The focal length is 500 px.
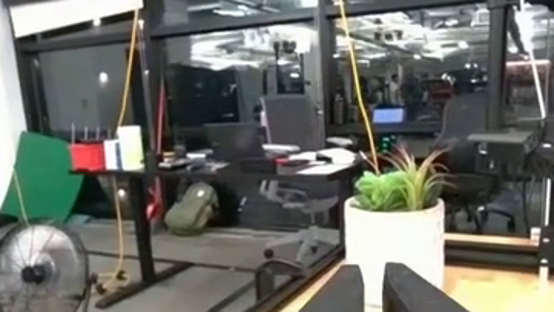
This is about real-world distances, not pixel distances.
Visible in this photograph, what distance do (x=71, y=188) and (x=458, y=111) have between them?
8.828 ft

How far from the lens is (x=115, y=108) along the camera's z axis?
12.565 ft

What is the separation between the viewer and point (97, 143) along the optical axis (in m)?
2.460

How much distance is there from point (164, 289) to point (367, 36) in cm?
221.4

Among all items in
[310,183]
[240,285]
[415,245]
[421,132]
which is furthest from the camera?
[421,132]

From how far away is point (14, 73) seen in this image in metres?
4.119

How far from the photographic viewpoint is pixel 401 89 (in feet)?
11.649

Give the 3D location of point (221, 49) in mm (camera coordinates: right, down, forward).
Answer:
(-392, -765, 3769)

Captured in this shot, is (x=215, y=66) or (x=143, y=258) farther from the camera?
(x=215, y=66)

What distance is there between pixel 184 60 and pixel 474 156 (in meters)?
2.921

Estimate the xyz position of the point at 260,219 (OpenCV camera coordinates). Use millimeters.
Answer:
(-115, 457, 3583)

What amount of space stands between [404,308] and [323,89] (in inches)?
136.91

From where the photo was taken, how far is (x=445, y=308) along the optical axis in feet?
0.256

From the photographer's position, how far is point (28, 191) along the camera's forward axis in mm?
3763

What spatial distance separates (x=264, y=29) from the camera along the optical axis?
3.679 m

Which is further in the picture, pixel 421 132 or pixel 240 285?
pixel 421 132

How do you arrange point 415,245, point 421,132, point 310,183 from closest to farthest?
point 415,245 → point 310,183 → point 421,132

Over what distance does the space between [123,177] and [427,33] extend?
228.8cm

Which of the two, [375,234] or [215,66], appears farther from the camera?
[215,66]

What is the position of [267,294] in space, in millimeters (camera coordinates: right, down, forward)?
(-12, 193, 684)

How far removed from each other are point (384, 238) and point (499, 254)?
0.272 metres

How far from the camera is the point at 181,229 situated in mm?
3623

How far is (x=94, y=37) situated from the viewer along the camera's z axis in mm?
3852
